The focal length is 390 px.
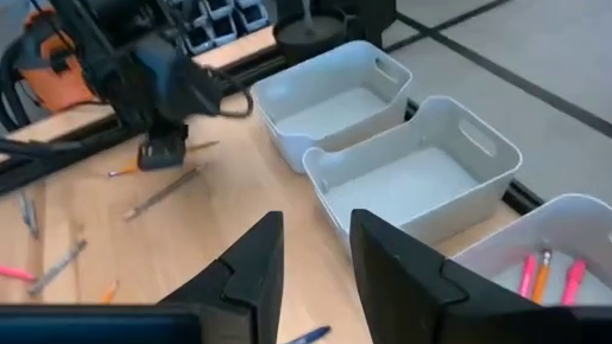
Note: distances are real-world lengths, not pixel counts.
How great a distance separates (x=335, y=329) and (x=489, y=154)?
249 millimetres

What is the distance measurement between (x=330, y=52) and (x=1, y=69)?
224.5 centimetres

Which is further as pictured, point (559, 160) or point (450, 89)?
point (450, 89)

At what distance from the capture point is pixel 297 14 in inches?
24.89

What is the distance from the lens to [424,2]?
8.133 ft

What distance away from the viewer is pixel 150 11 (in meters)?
0.387

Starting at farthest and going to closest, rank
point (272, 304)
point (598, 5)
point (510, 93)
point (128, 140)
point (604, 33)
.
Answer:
point (598, 5) → point (604, 33) → point (510, 93) → point (128, 140) → point (272, 304)

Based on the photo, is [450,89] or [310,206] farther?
[450,89]

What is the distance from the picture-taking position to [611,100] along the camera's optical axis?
167.7 cm

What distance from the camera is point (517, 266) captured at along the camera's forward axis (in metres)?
0.394

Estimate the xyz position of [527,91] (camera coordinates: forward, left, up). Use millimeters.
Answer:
(1782, -989, 363)

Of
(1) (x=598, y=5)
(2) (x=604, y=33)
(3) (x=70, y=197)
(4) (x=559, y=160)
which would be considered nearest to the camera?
(3) (x=70, y=197)

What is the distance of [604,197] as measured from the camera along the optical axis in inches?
54.33

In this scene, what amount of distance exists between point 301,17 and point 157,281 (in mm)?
464

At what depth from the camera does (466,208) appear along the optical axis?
39.3 centimetres

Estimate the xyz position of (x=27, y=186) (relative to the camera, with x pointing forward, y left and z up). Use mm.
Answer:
(602, 461, -25)

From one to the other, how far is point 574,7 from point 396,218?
2.395 metres

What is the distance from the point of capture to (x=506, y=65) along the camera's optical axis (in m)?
1.926

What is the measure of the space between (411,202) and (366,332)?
16.2 cm

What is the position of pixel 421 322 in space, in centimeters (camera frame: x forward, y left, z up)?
(6.6, -1.9, -2.5)

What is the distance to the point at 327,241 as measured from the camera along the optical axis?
1.483 feet

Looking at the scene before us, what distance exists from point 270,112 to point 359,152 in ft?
0.574

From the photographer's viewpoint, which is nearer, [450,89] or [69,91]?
[450,89]
